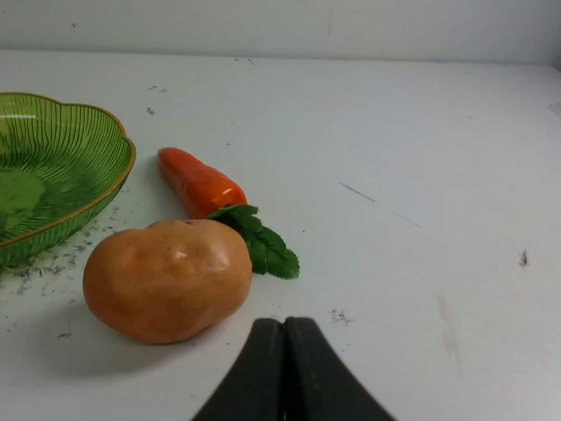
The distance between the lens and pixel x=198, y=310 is 0.278 m.
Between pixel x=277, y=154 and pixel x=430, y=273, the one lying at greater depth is pixel x=277, y=154.
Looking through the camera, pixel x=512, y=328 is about 0.327 m away.
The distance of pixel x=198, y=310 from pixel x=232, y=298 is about 0.020 m.
